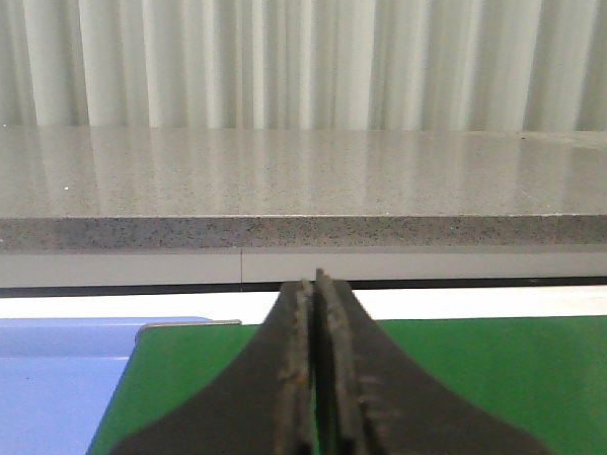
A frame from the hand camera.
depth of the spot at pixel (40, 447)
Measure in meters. 0.367 meters
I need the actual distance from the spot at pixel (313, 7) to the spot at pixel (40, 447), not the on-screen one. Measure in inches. 34.0 inches
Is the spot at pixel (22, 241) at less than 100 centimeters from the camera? yes
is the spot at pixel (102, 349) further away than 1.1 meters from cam no
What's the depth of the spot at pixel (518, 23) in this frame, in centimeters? 97.5 centimeters
